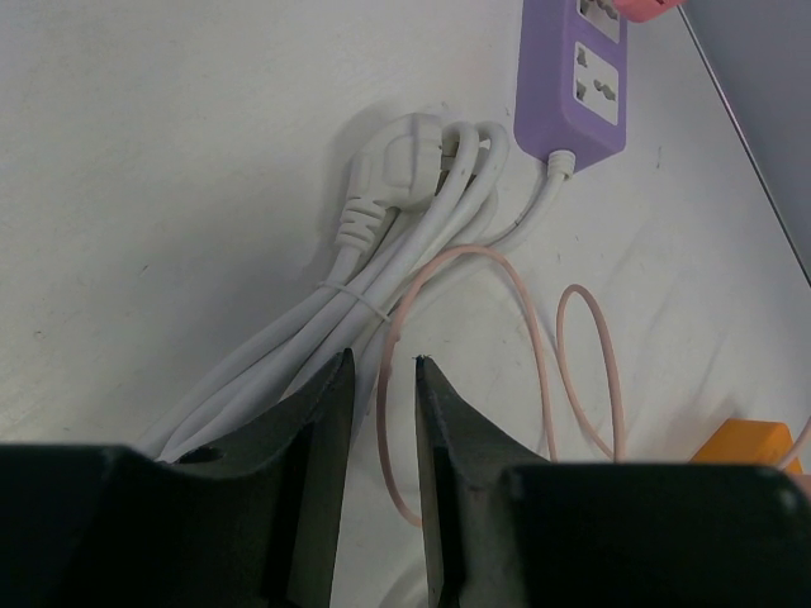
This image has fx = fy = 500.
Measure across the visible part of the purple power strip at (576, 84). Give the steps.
True size ≈ 5.6 cm
Edge pixels: (517, 83), (626, 86)
Apparent size = √((626 − 517)² + (86 − 83)²) = 109 px
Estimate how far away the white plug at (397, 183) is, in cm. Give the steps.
True size ≈ 3.0 cm
Edge pixels: (351, 174), (435, 191)
Apparent size = √((435 − 351)² + (191 − 174)²) = 86 px
Depth = focal length × true size / apparent size = 500 × 3.0 / 86 = 17.4 cm
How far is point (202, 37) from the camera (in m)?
0.169
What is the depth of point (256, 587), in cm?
6.8
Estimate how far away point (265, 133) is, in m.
0.177
